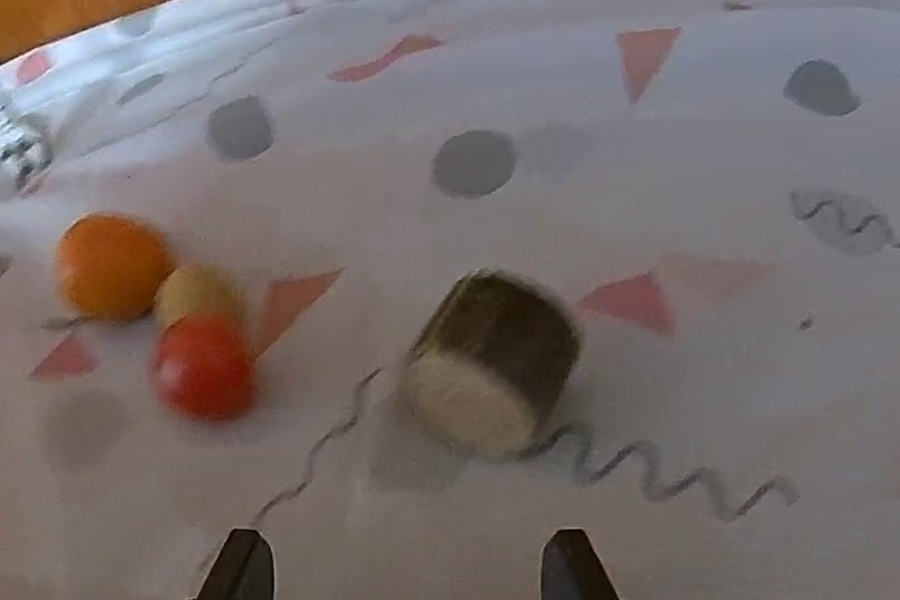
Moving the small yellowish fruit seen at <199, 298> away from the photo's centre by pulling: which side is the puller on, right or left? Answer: left
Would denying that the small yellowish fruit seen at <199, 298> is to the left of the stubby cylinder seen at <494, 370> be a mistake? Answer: yes
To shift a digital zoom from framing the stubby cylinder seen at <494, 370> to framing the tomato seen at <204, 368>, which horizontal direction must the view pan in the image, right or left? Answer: left
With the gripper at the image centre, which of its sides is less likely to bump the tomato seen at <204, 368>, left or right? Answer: right
